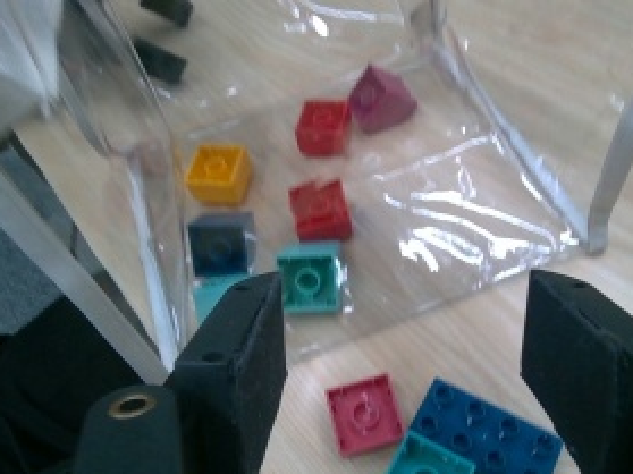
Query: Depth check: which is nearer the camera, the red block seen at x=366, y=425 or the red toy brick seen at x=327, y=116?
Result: The red block.
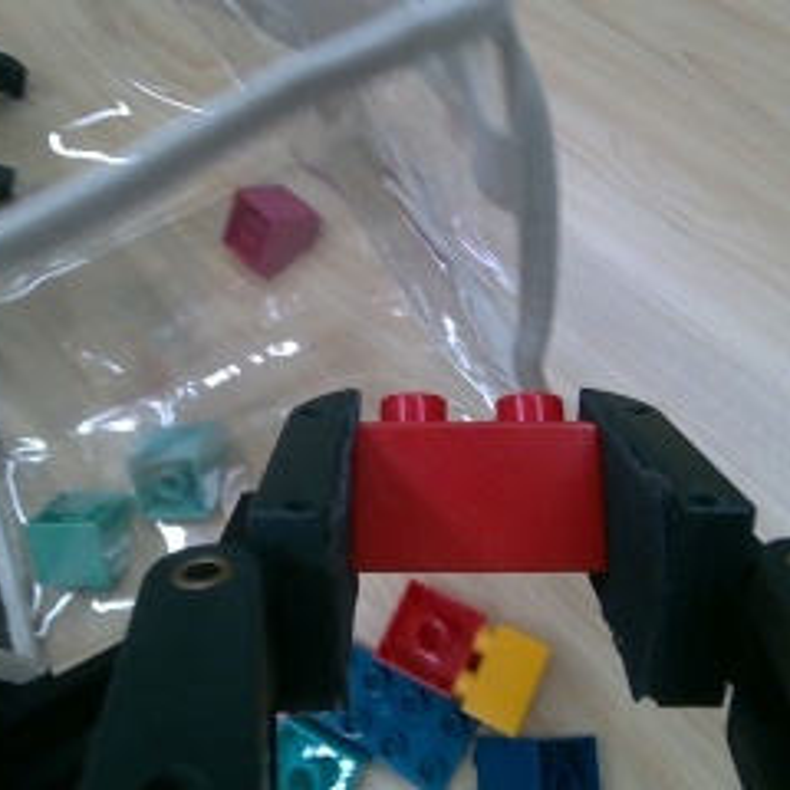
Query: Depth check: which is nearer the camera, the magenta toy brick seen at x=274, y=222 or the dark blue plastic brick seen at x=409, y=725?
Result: The dark blue plastic brick.
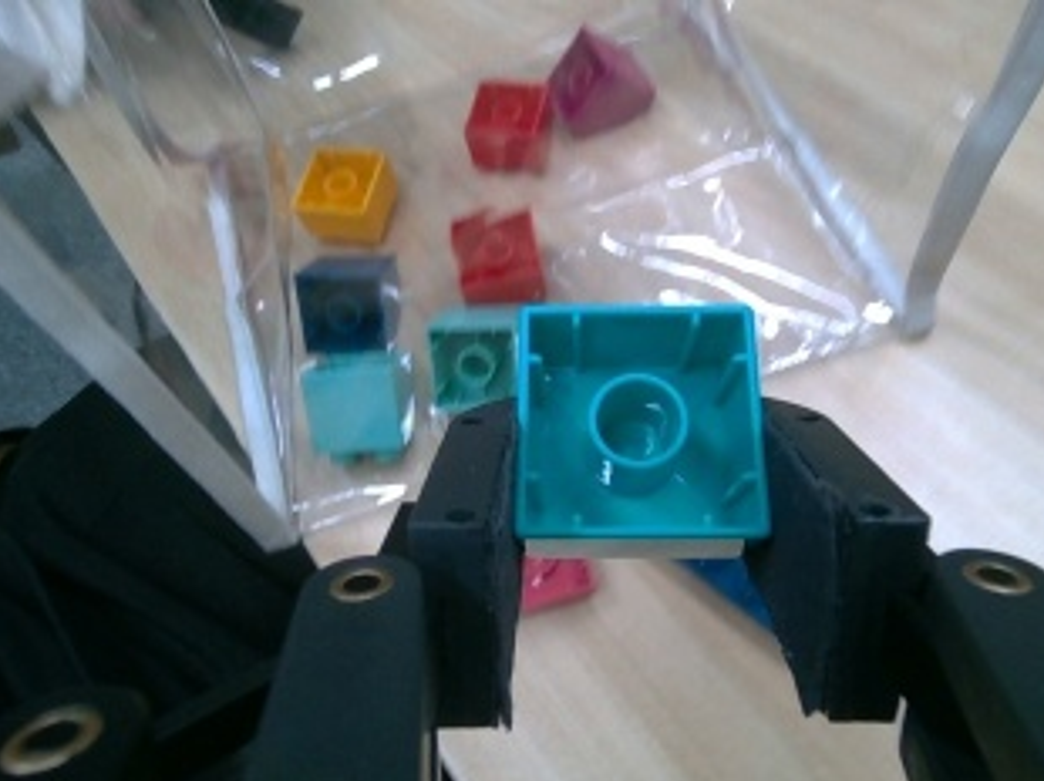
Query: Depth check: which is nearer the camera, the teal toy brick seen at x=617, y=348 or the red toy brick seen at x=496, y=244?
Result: The teal toy brick.
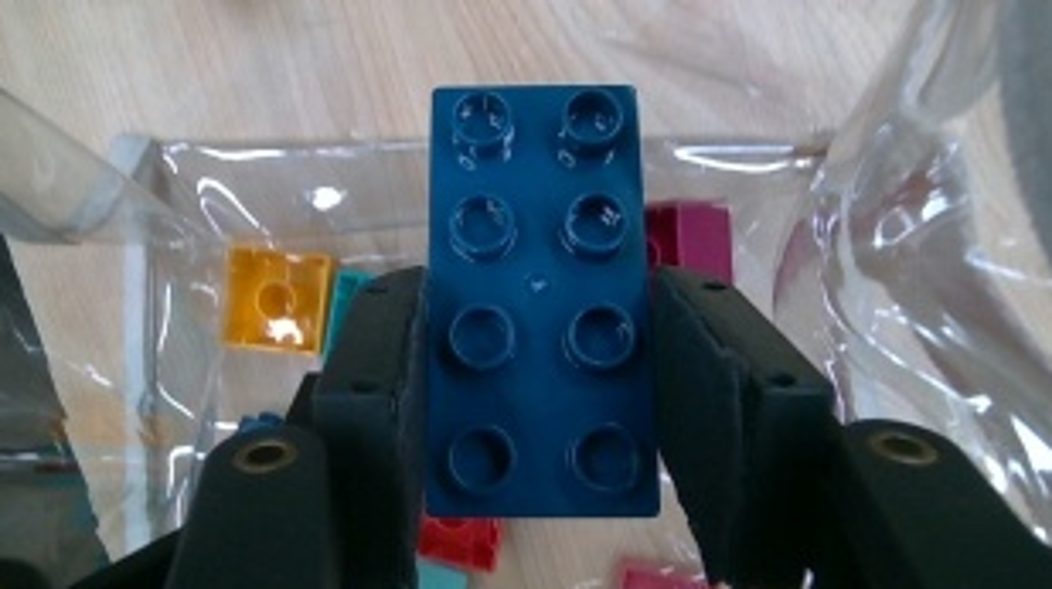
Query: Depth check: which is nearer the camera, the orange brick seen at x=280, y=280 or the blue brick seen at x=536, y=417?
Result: The blue brick.
